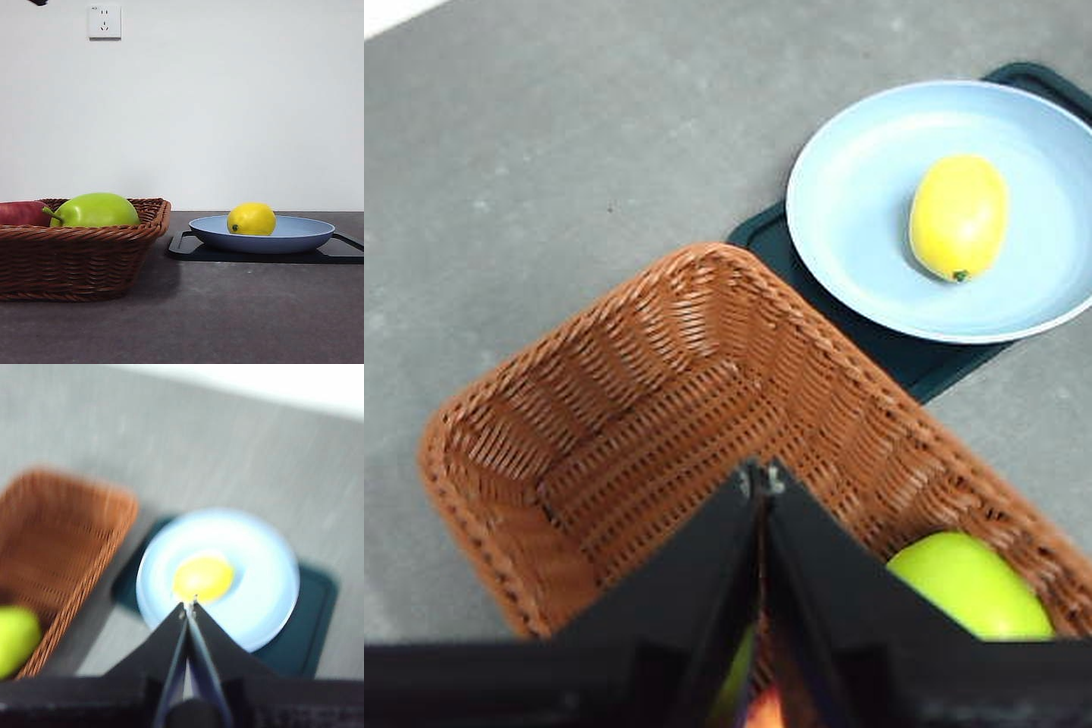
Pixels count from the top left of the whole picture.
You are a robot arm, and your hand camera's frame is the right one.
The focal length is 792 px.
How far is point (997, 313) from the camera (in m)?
0.458
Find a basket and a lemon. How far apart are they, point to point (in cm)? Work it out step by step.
Basket: pixel (662, 411), depth ~ 44.0 cm
Lemon: pixel (959, 215), depth ~ 43.8 cm
Offset in the image plane ~ 19.7 cm
Depth offset = 44.0 - 43.8 = 0.2 cm
Total distance = sqrt(offset in the image plane**2 + depth offset**2) = sqrt(19.7**2 + 0.2**2) = 19.7 cm
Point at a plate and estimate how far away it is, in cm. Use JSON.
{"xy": [862, 186], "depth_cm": 51.7}
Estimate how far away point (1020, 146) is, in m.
0.523
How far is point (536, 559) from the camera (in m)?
0.360
